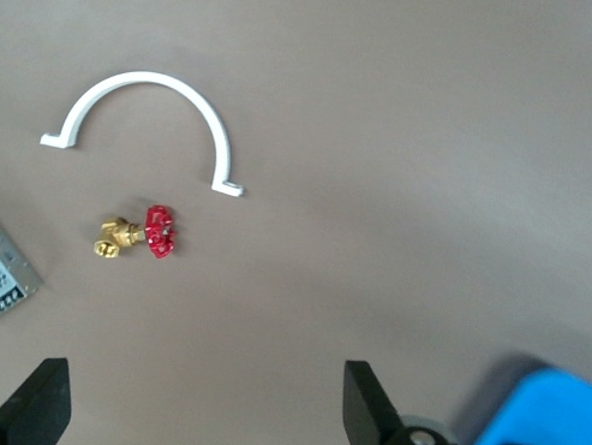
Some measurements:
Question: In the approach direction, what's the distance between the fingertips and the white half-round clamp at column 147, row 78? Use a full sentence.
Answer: For the fingertips to be even with the white half-round clamp at column 147, row 78, the arm must advance 293 millimetres.

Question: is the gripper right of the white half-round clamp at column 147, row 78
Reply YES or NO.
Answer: YES

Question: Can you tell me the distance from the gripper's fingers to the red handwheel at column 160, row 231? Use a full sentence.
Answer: Distance from the claw tips to the red handwheel at column 160, row 231 is estimated at 288 millimetres.

